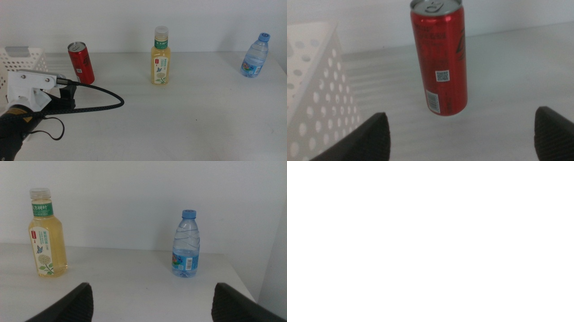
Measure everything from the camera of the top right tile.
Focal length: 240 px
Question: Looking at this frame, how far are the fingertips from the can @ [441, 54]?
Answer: about 127mm

